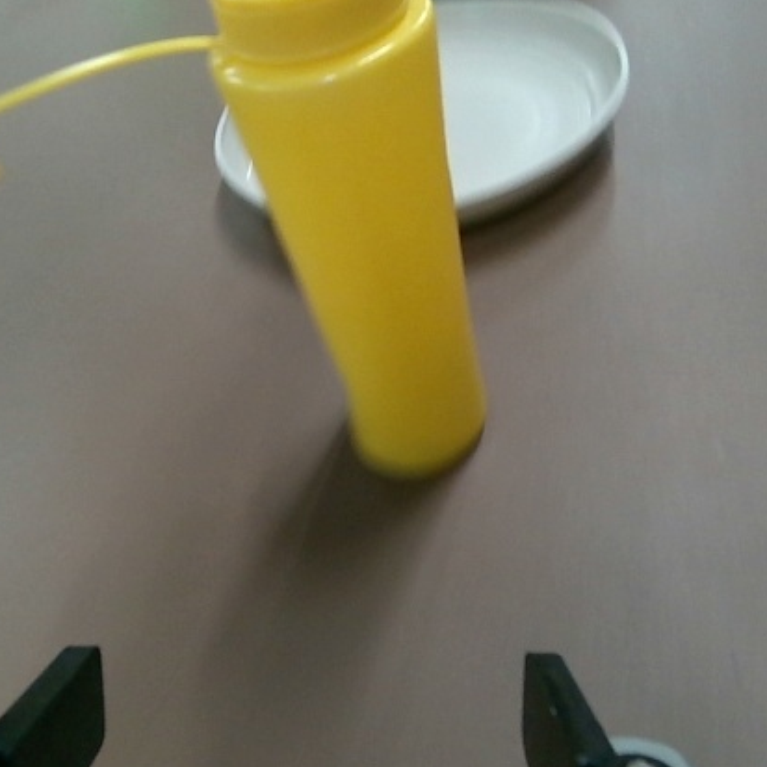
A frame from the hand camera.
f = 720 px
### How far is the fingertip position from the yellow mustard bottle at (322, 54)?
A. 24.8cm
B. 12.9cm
B. 12.9cm

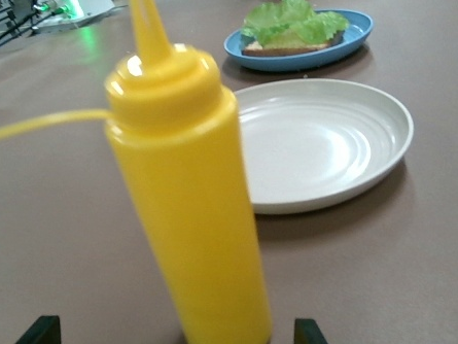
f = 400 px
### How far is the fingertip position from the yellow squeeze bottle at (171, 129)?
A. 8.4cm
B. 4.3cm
A. 8.4cm

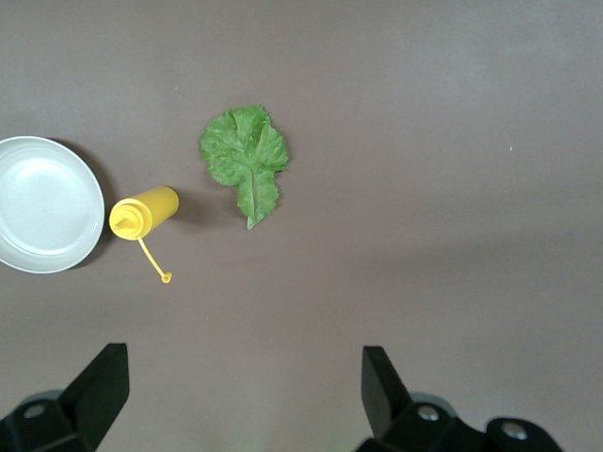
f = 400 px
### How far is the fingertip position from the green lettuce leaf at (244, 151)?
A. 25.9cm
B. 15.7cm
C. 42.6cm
C. 42.6cm

